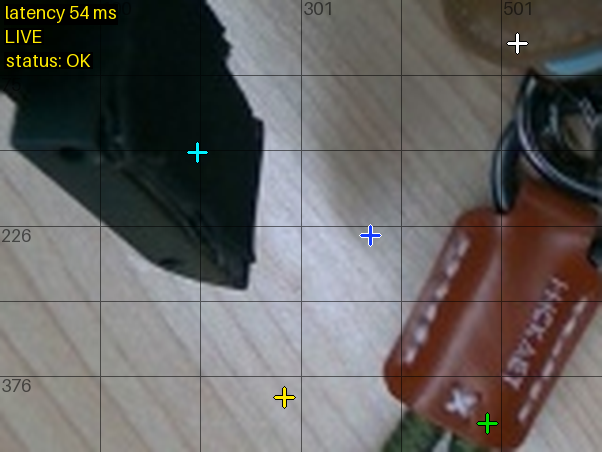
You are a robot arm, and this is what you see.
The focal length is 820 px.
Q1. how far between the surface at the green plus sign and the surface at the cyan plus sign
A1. Straight-line distance, the surface at the green plus sign to the surface at the cyan plus sign: 2.4 in.

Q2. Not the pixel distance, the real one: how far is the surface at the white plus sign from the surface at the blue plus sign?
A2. Between the surface at the white plus sign and the surface at the blue plus sign, the distance is 1.6 in.

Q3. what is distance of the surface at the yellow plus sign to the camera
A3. Measured from the camera, the surface at the yellow plus sign is 5.6 in away.

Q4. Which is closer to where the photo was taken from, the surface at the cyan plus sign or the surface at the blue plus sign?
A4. Of the surface at the cyan plus sign and the surface at the blue plus sign, the lower depth value goes to the surface at the cyan plus sign.

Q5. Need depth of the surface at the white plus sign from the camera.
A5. The surface at the white plus sign sits 4.5 in from the camera.

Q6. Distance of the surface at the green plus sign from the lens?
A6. From the look of it, the surface at the green plus sign is 4.7 in from the camera.

